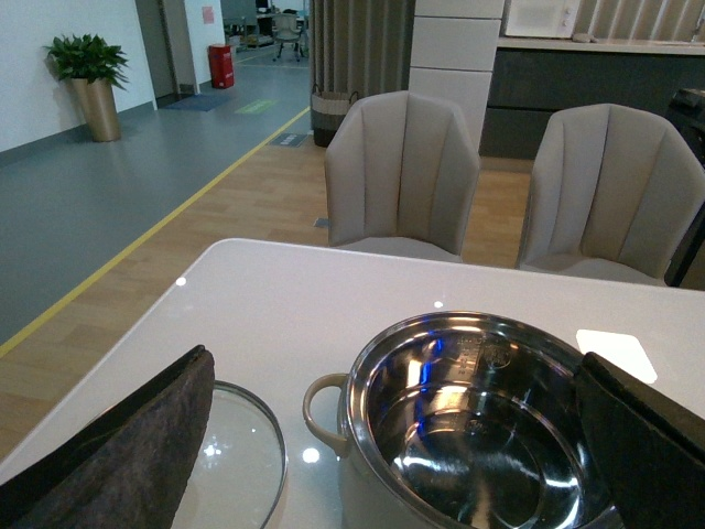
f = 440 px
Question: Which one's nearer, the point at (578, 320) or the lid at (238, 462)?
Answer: the lid at (238, 462)

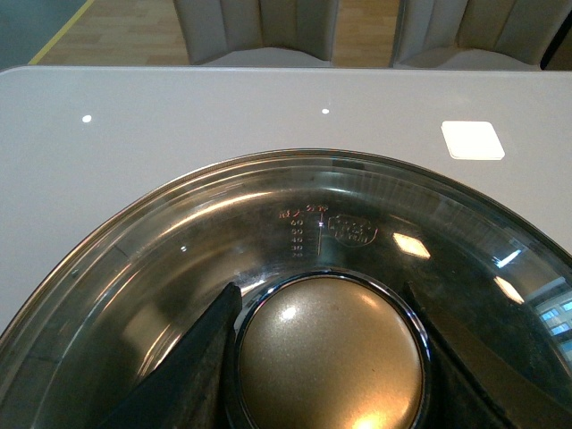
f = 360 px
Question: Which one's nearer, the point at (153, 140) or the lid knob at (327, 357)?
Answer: the lid knob at (327, 357)

